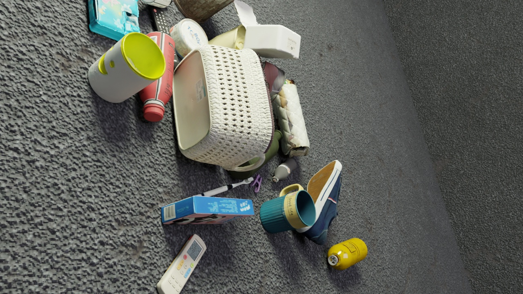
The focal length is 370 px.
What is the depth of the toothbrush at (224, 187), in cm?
79.6
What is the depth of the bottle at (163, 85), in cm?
70.6
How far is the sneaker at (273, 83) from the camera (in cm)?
92.1
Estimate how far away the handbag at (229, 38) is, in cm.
87.9
